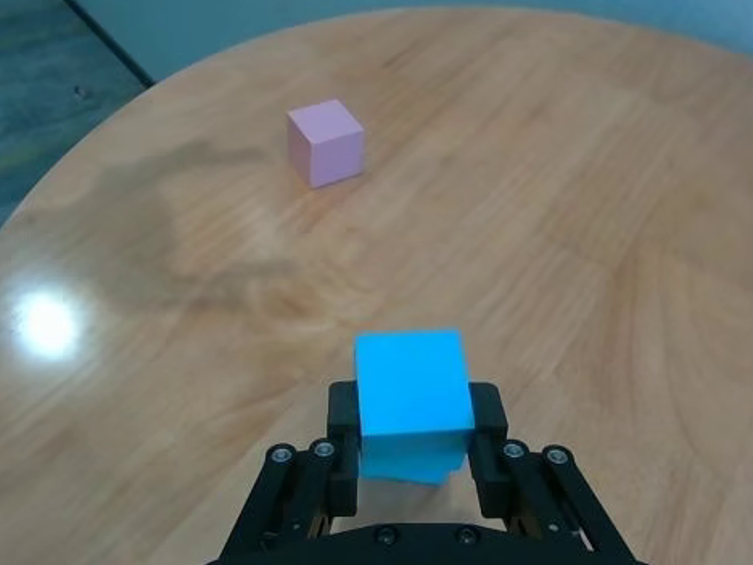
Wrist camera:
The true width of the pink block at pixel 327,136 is 42 mm.
